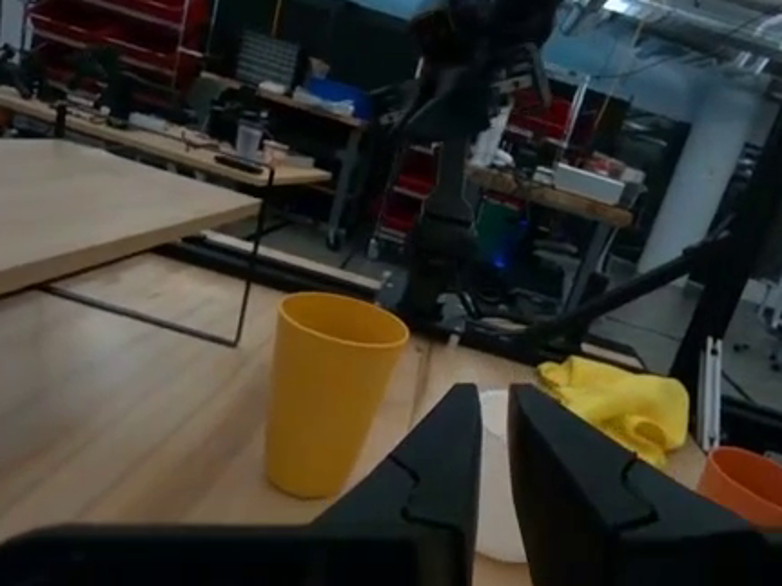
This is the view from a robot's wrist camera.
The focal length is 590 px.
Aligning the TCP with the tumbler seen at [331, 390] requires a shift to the left.
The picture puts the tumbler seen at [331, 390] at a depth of thirty-six centimetres.
